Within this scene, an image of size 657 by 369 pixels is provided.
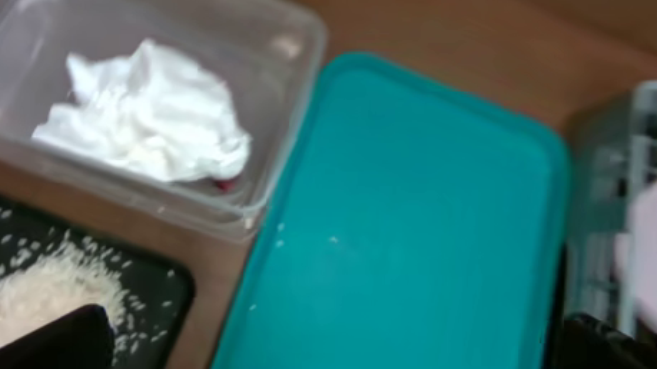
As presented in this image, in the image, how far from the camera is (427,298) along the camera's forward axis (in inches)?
18.53

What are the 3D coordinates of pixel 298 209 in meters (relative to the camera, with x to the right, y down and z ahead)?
(-0.030, 0.025, 0.465)

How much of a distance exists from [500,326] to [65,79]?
49.9cm

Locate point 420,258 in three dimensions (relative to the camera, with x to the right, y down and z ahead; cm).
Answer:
(9.4, 7.5, 47.9)

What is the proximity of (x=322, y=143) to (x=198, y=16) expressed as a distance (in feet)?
0.58

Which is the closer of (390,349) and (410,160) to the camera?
(390,349)

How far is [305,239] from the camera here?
45.9cm

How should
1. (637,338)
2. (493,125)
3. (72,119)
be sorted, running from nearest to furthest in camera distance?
(72,119)
(637,338)
(493,125)

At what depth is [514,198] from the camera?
20.36 inches

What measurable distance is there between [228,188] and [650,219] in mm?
406

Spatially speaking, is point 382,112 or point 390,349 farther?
point 382,112

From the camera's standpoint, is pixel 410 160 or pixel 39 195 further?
pixel 410 160

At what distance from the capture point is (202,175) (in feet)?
1.28

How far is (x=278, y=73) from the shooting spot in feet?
1.61

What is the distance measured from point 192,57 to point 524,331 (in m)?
0.45

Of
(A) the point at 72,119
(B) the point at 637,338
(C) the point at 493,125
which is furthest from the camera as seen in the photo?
(C) the point at 493,125

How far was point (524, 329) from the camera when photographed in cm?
48.2

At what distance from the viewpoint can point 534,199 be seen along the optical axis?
522 millimetres

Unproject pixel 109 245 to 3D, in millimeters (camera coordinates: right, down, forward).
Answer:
(-197, 55, 422)

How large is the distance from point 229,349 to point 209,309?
4.0cm

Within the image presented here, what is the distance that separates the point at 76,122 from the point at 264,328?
0.820 ft

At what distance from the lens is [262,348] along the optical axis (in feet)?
1.41

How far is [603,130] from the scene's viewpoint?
1.625 ft
